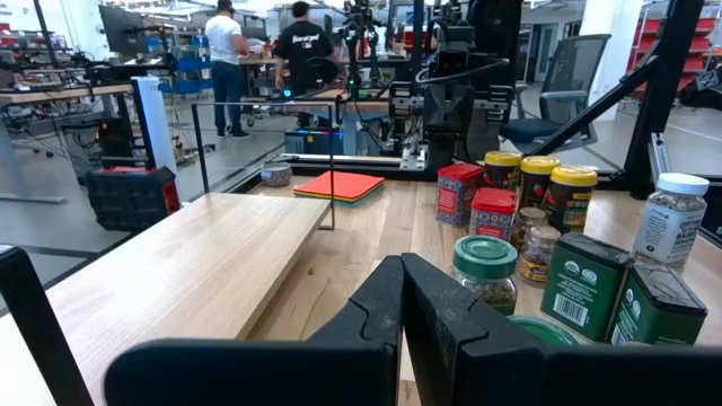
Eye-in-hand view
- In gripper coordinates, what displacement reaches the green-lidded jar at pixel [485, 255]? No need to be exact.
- Right: 8 centimeters / down: 7 centimeters / forward: 13 centimeters.
